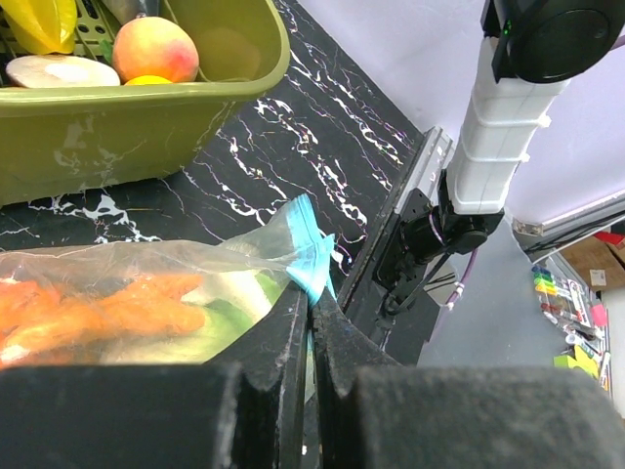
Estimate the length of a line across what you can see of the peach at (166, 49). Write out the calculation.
Real size ≈ 6.8 cm
Opposite edges: (113, 48), (196, 50)
Size in pixels = √((196 - 113)² + (50 - 48)²) = 83 px
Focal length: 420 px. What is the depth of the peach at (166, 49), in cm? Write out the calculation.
Depth = focal length · real size / size in pixels = 420 · 6.8 / 83 = 34.4 cm
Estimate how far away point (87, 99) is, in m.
0.215
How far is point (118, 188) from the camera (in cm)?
38.4
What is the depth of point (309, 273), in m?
0.136
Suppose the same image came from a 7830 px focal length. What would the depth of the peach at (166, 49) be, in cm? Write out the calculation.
Depth = focal length · real size / size in pixels = 7830 · 6.8 / 83 = 641.5 cm
